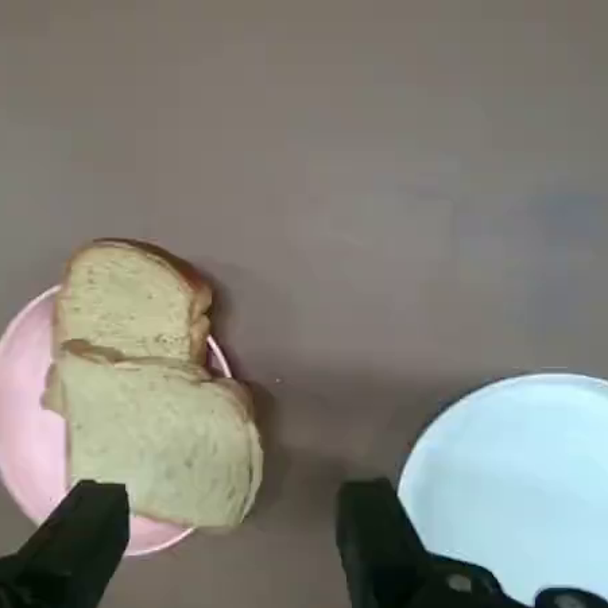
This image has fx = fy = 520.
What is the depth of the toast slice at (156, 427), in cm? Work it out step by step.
True size ≈ 10.7 cm
Endpoints: (138, 512), (171, 360)
Apparent size = sqrt((171 - 138)^2 + (512 - 360)^2) = 156 px
Distance from the camera = focal length * true size / apparent size = 520 * 10.7 / 156 = 35.7 cm
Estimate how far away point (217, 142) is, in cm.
36.7
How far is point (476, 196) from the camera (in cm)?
32.9
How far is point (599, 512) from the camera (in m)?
0.306
